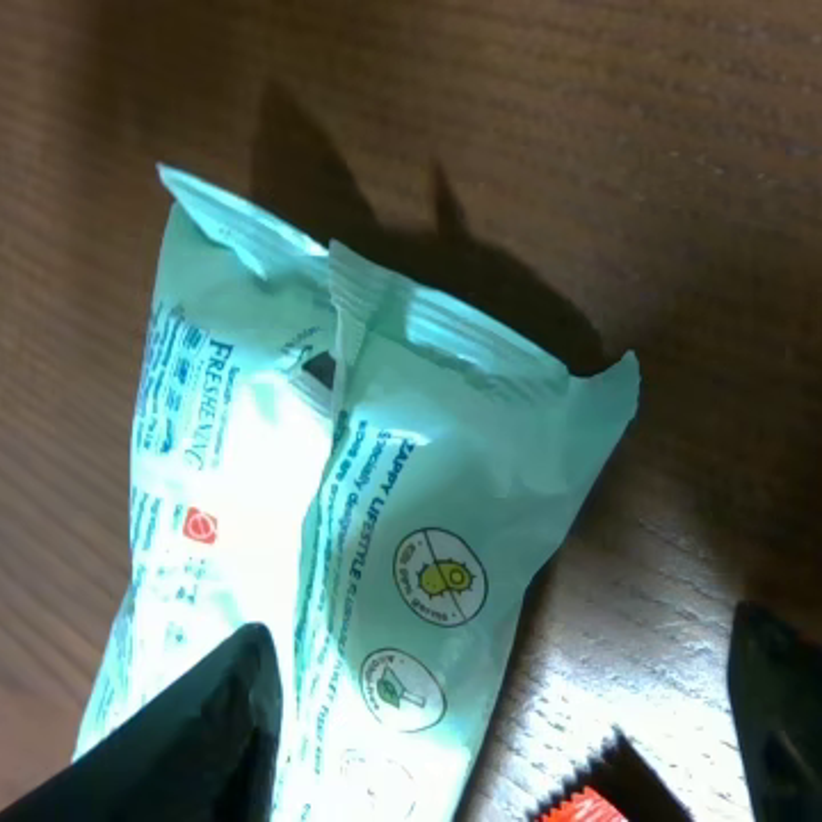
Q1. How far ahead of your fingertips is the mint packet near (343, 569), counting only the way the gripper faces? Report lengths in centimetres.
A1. ~0.6 centimetres

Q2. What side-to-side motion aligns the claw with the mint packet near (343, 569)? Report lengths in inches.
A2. 0.7 inches left

